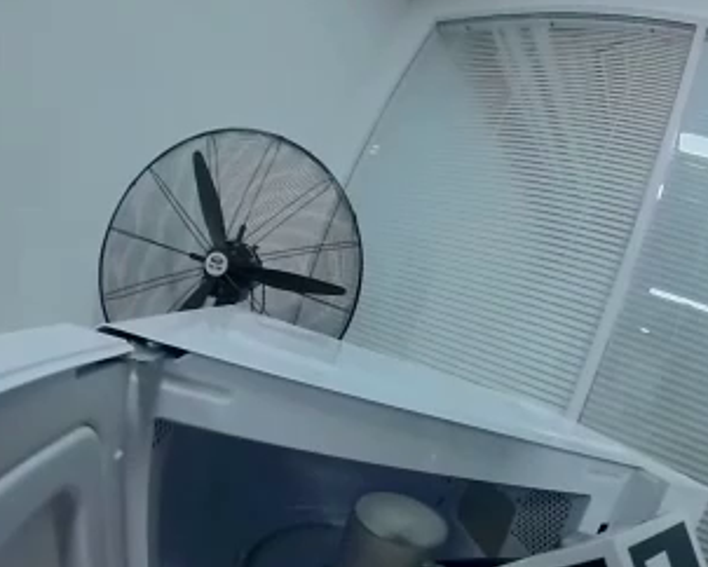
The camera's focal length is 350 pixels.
What's the camera depth reading for the fan at pixel x=230, y=254? (in centimeters)

109.4

Which is further into the scene, point x=202, y=469 or the cup at pixel x=387, y=540?

point x=202, y=469

What's the distance from my viewpoint to point x=289, y=554? (in centimeters)

30.6

what is distance of point x=620, y=90 to the camera
(in centimeters)

91.2

From the camera's point of view, is point x=362, y=413 more than 10 cm away? (Y/N)

Y.

Estimate how far the cup at pixel x=387, y=540 lies from the fan at pixel x=230, y=254 in the physical scene. (in centimeters)

98.3

does point x=566, y=352 sit further than 120 cm away from the lens
(Y/N)

N.

Would point x=587, y=544 be farther from the viewpoint than point x=226, y=174? (Y/N)

N.

